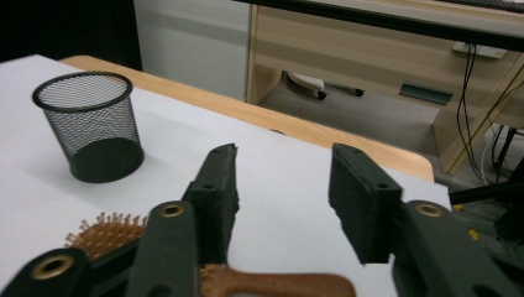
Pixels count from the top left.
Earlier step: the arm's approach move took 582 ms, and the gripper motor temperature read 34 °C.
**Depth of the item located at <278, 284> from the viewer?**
Looks like 21.7cm.

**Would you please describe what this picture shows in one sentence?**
A robot gripper's dark fingers reach over a white-covered table with a wooden hairbrush and a black mesh cup on it, with another desk and some cables in the background.

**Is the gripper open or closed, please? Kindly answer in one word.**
Open

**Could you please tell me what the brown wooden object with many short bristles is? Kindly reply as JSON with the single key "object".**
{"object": "hairbrush"}

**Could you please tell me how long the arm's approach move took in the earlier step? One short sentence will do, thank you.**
The approach move took 582 ms.

